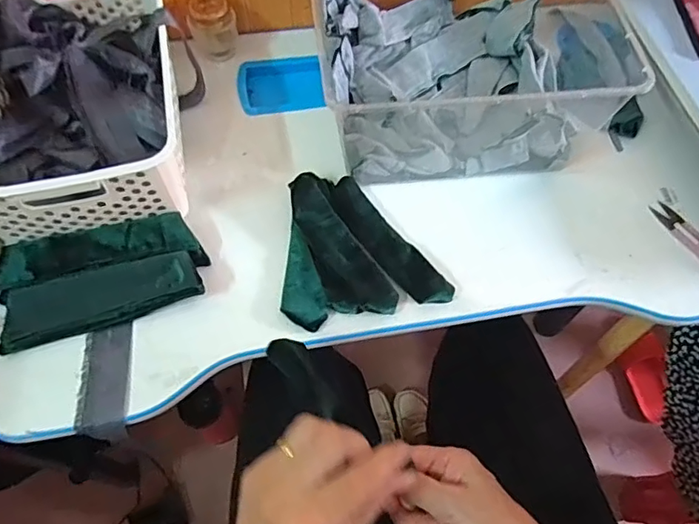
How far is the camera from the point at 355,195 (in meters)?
0.55

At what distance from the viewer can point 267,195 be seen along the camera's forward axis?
0.57 meters

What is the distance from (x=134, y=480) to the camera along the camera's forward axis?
1000 millimetres

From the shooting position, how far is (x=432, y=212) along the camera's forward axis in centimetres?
59.0

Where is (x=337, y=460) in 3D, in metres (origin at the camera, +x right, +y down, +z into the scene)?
(-0.007, 0.111, 0.287)

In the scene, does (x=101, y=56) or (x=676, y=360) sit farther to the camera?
(x=676, y=360)

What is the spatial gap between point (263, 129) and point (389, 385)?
26.71 inches

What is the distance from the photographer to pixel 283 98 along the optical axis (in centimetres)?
63.7

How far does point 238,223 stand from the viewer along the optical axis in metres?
0.55

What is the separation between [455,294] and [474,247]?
8.7 cm

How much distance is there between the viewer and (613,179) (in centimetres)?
58.7

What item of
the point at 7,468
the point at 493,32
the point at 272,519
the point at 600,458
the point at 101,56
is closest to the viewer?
the point at 272,519

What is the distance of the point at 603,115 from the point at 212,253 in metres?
0.47

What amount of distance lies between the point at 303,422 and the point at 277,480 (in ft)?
0.12

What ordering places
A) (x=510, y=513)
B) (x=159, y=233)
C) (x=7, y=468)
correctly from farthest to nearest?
(x=7, y=468)
(x=159, y=233)
(x=510, y=513)

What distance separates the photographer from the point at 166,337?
486 millimetres

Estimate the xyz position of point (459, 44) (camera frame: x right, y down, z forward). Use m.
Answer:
(0.139, -0.275, 0.643)

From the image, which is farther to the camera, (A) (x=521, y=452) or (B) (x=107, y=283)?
(A) (x=521, y=452)

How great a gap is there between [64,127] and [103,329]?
0.25 m

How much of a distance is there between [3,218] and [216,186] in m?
0.20

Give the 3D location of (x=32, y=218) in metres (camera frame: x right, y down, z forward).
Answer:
(-0.290, -0.040, 0.482)

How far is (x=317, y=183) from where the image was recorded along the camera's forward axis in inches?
21.22
